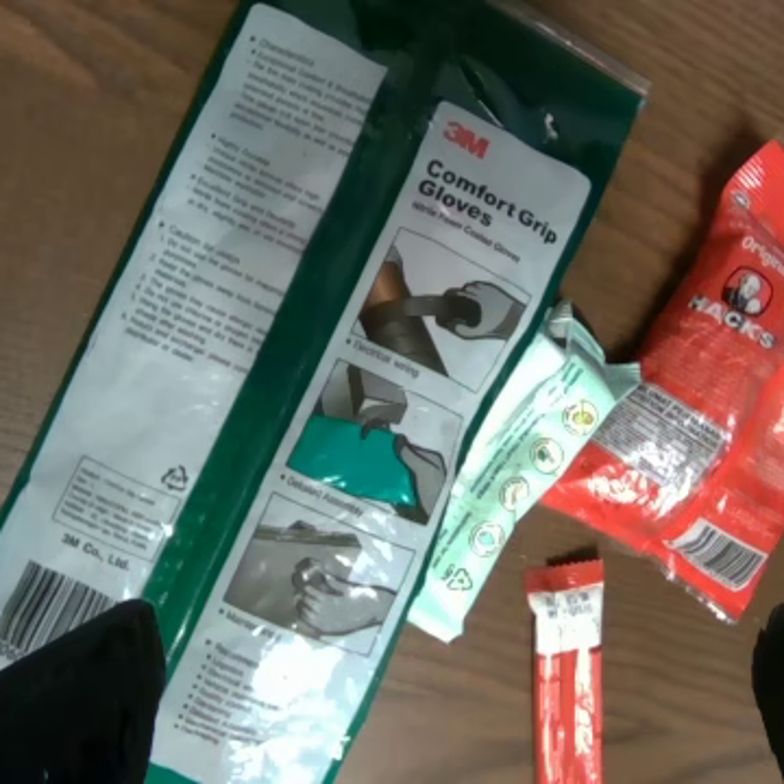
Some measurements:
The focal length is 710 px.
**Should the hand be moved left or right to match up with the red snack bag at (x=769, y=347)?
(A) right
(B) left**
(A)

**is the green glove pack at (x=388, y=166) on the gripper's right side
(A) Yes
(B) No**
(B)

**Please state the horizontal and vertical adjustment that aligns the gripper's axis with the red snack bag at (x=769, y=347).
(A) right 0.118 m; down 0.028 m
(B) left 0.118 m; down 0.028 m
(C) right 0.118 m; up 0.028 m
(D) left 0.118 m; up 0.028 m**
(A)

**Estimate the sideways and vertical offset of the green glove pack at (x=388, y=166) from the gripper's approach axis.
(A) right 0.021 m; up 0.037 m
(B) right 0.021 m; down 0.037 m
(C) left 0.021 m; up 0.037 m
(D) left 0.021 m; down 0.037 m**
(C)

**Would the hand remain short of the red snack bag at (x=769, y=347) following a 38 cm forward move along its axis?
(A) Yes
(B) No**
(B)

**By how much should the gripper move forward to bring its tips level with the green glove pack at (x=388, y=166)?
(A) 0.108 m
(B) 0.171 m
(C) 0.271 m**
(B)

